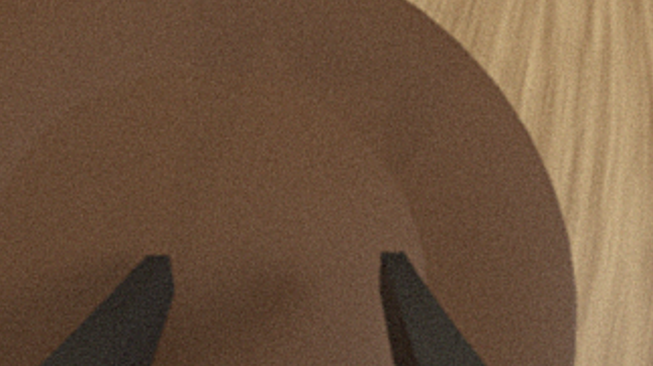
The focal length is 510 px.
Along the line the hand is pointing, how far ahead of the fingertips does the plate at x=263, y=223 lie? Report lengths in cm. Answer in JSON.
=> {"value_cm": 2.1}
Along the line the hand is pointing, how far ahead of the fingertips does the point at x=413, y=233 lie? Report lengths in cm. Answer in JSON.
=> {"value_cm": 3.0}
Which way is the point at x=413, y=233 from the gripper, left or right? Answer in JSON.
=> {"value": "right"}
